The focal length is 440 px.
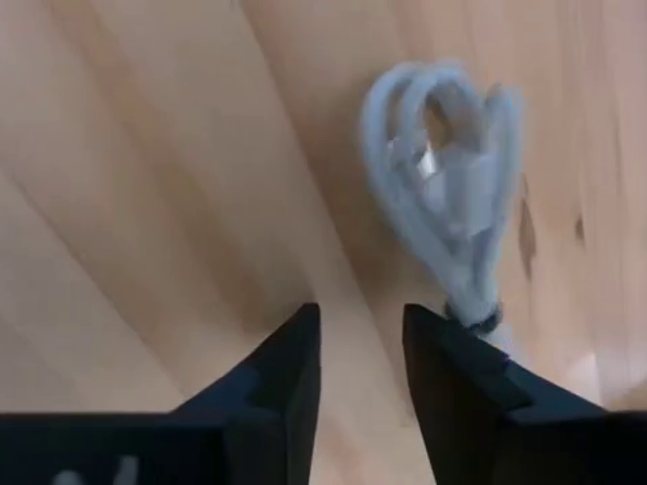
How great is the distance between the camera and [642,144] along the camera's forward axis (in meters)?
0.142

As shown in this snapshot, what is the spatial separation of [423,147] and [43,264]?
88 millimetres

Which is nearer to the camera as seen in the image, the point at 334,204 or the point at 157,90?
the point at 157,90

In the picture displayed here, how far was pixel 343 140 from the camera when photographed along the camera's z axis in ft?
0.341

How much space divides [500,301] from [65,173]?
0.127 m

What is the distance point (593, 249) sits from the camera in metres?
0.151

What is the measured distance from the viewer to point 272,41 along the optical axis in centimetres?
9.2

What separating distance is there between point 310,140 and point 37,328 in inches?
2.89

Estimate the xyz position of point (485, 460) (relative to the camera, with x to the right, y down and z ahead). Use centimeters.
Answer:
(2.4, 3.2, 6.4)

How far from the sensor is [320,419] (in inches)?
5.24

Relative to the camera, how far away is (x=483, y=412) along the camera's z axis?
0.064 meters

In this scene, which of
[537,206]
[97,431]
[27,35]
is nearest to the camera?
[97,431]

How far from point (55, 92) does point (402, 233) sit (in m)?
0.081

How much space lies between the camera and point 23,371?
0.097 meters

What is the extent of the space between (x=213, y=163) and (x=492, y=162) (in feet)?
0.223

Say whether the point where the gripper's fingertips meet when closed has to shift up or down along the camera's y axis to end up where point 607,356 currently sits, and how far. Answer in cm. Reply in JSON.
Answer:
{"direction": "down", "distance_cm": 2.7}

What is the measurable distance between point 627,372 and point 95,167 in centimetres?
21.5

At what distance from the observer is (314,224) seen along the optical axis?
0.360 ft

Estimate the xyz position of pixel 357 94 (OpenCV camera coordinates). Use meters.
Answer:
(0.008, -0.034, 0.101)

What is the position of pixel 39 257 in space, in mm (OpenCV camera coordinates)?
(-59, 3, 90)

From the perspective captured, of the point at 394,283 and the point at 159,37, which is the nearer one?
the point at 159,37

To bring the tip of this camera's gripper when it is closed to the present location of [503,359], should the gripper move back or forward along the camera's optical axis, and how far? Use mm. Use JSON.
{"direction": "back", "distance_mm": 34}

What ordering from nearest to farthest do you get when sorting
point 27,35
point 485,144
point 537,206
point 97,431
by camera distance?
point 97,431, point 27,35, point 485,144, point 537,206

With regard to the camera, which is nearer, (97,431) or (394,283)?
(97,431)

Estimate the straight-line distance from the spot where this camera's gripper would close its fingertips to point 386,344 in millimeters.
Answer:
27

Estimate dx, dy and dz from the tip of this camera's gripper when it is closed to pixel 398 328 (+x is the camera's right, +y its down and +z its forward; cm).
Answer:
(1.1, 0.7, 2.3)

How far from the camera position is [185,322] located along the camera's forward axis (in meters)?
0.107
